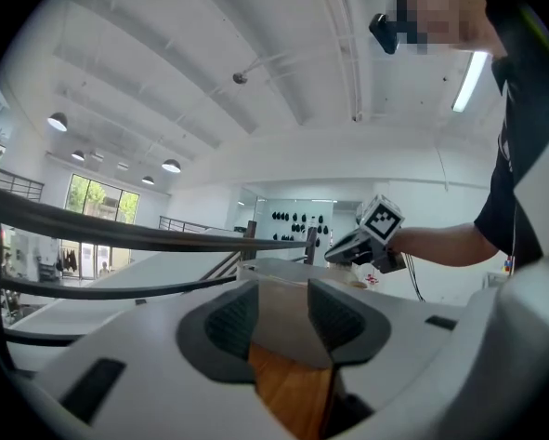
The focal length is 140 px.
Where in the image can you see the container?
(281, 272)

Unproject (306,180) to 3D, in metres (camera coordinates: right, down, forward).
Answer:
(0.602, -0.765, 2.560)

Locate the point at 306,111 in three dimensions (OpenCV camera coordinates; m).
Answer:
(0.645, -2.285, 2.415)

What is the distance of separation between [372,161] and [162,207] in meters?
8.027

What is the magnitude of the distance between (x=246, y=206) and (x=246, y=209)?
5.76 inches

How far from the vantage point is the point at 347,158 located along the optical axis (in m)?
2.157

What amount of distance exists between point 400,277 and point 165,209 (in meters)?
8.507

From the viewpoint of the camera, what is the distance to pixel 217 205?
389.6 cm

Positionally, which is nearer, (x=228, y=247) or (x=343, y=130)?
(x=228, y=247)

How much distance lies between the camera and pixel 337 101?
1.962m

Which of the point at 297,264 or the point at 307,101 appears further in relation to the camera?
the point at 307,101

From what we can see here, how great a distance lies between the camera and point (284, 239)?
468.6 cm

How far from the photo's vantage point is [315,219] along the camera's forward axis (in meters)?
4.284

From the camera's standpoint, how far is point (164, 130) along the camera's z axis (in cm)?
317.8

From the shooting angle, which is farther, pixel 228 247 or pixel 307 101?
pixel 307 101

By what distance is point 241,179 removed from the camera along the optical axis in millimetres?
3340

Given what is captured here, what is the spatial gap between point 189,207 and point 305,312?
544.2 centimetres

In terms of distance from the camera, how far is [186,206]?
4838mm
